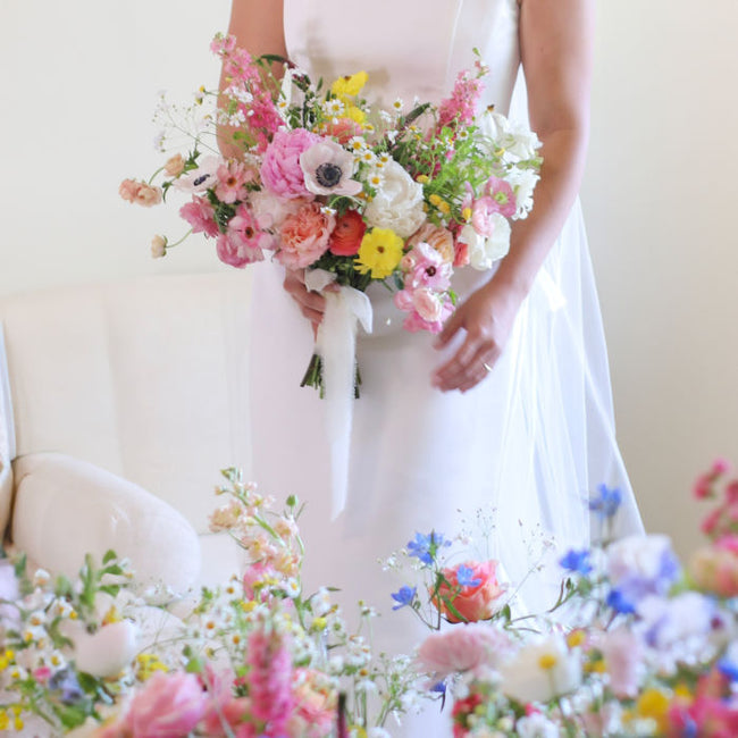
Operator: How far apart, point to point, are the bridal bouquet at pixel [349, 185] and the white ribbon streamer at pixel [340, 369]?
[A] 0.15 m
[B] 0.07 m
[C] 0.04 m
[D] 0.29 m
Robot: [D] 0.29 m
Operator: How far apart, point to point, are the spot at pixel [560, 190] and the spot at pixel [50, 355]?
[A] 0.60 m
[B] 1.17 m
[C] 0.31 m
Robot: [B] 1.17 m
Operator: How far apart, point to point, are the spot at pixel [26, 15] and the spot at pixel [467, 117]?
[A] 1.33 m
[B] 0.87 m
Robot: [A] 1.33 m
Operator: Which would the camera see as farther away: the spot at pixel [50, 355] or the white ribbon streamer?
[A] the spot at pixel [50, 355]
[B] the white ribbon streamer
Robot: [A] the spot at pixel [50, 355]
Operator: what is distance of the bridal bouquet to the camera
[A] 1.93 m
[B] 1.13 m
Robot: [A] 1.93 m
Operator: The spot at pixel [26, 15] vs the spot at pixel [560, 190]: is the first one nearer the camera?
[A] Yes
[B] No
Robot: [B] No
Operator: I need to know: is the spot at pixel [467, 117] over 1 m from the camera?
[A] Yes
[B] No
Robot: [A] Yes
